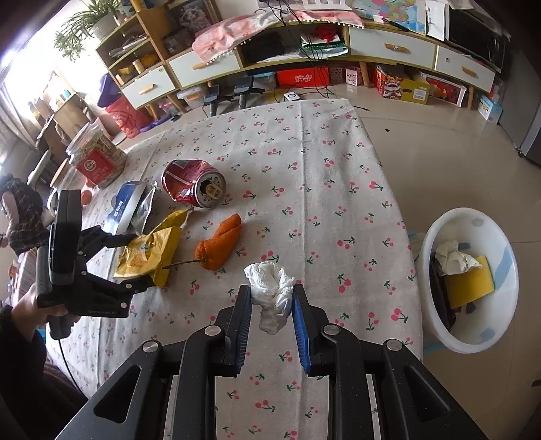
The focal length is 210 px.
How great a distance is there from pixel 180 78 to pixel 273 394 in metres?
1.331

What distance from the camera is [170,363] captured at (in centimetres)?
6.3

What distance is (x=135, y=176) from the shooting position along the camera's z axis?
34.1 centimetres

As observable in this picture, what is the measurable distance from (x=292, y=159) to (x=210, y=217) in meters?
0.132

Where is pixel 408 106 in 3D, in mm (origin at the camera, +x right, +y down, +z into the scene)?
(694, -667, 725)

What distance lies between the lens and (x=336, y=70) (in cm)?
82.4

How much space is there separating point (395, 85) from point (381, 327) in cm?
111.4

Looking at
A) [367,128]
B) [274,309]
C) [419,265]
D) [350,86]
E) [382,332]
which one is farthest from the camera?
[350,86]

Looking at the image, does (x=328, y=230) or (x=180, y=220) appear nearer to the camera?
(x=328, y=230)

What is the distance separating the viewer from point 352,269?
0.190 m

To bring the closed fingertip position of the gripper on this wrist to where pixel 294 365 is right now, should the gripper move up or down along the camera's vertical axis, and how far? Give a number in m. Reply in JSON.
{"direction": "down", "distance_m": 0.078}

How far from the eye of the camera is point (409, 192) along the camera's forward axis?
548 millimetres

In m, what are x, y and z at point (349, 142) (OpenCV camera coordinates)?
(0.113, -0.140, 0.266)

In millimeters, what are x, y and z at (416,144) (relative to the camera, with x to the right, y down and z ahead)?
(578, -376, 620)

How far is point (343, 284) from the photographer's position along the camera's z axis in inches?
7.31

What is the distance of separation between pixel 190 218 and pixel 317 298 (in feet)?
0.615

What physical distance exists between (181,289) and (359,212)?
22.1cm

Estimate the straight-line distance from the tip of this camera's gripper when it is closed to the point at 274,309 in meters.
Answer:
0.019

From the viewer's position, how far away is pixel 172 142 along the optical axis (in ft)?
1.178

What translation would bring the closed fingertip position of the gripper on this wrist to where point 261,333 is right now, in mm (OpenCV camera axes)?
(-11, 54, 53)

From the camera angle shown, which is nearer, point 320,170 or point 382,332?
point 382,332

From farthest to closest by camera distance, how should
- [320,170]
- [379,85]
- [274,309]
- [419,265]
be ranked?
[379,85] > [320,170] > [419,265] > [274,309]

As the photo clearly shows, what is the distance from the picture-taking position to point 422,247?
195 mm

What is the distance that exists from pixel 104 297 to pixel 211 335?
17.6cm

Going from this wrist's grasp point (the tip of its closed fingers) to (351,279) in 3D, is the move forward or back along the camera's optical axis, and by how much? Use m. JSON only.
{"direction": "forward", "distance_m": 0.057}

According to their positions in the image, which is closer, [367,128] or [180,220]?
[180,220]

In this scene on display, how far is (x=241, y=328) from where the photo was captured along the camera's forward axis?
0.086m
